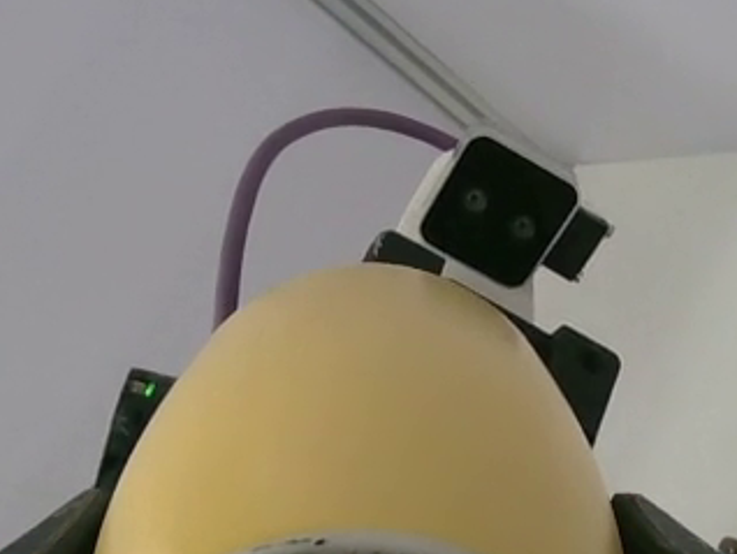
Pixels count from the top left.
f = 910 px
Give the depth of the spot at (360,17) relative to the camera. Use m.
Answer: 0.909 metres
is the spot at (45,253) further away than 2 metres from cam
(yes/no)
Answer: No
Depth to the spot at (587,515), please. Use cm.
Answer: 10.4 centimetres
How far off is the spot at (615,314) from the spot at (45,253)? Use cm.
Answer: 51.1 centimetres
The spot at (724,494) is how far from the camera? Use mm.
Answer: 525 millimetres
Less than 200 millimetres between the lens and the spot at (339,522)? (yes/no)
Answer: Yes
